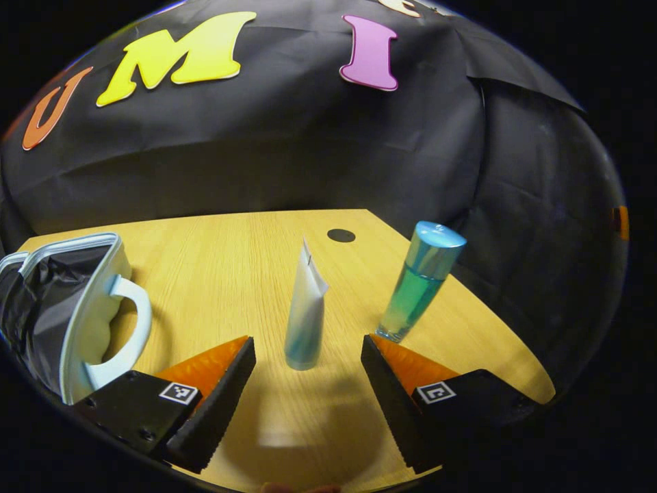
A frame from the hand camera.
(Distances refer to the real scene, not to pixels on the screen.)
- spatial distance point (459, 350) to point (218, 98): 59 cm.
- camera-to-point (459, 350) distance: 19 cm.
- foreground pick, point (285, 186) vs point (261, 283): Point (261, 283).
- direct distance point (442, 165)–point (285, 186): 45 cm.
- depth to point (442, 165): 53 cm.
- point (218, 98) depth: 28 cm.
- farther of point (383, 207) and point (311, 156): Point (383, 207).
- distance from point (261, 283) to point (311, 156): 32 cm.
